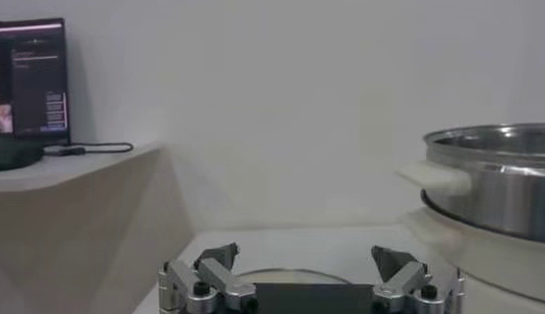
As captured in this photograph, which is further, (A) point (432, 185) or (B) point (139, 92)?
(B) point (139, 92)

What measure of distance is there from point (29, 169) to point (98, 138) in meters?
0.31

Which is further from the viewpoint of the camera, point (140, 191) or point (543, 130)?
point (140, 191)

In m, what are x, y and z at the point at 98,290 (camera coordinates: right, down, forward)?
(-0.421, 0.323, 0.848)

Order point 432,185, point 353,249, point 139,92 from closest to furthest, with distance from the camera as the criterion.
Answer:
1. point 432,185
2. point 353,249
3. point 139,92

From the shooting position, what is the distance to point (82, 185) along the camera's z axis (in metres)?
0.81

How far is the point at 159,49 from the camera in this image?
28.88 inches

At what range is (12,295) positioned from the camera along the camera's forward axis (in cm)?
88.4

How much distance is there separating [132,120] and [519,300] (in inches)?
28.97

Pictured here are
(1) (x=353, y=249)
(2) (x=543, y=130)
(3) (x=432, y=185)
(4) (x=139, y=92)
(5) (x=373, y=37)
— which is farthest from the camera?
(4) (x=139, y=92)

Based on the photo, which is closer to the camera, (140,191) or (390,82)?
(390,82)

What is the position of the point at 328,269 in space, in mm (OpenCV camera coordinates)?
(91, 183, 555)

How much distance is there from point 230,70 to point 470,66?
1.558 ft

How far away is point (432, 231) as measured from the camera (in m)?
0.36

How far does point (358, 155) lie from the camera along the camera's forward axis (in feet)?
2.31

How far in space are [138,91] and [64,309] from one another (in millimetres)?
576

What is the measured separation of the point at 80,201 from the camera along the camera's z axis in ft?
2.67

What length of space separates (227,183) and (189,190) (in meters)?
0.09

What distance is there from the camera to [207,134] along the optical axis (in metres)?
0.75

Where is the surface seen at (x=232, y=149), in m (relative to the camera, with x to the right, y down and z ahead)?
(-0.084, -0.015, 0.744)

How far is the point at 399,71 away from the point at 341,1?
17.6 cm

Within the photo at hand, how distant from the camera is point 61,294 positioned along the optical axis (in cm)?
86.5

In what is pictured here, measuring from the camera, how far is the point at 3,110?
2.439 ft
